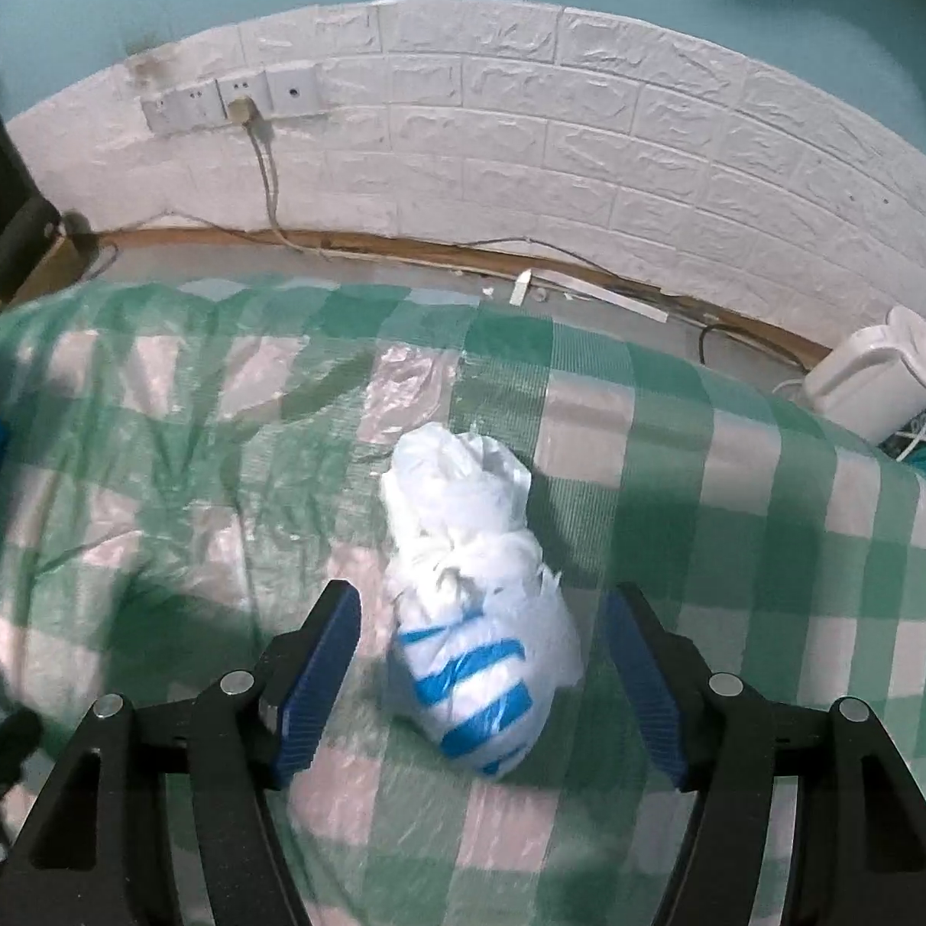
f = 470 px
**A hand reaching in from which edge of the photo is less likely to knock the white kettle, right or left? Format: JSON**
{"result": "left"}

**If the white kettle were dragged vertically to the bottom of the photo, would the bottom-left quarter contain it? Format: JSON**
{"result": "no"}

